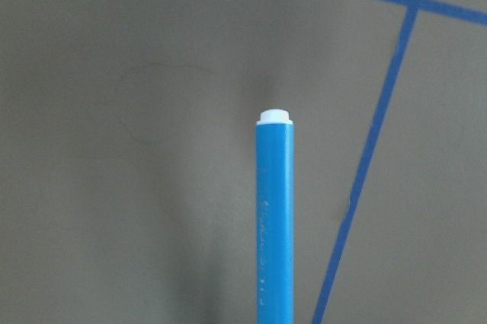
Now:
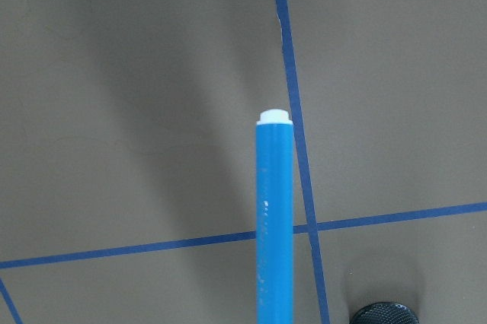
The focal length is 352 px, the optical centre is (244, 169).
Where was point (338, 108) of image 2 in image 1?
[366, 287]
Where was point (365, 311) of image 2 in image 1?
out of view
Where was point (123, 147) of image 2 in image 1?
[146, 258]
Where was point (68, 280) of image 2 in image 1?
out of view
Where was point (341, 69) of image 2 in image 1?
[382, 257]
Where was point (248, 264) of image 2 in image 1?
out of view
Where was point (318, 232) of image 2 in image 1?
out of view
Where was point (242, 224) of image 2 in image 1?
out of view
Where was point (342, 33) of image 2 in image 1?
[394, 229]
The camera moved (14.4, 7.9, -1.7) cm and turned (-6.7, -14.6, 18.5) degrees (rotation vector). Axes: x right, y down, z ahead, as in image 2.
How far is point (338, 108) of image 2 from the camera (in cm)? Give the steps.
Match in image 1: (366, 287)
Lens distortion: small
Corrected for the turn = (366, 287) rotated by (6.7, 14.6, -18.5) degrees = (502, 192)
Disparity in x = 502 - 338 = 164 px
Pixels from centre = 502 - 244 = 258 px
Depth = (focal length · move right - pixels from centre · move ahead) / disparity = (352 · 14.4 - 258 · (-1.7)) / 164 = (5068.8 - (-438.6)) / 164 = 5507.4 / 164 = 33.6 cm
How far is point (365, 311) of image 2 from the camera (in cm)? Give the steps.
Match in image 1: out of view, so can't triangulate
Estimated depth ≈ 41.4 cm
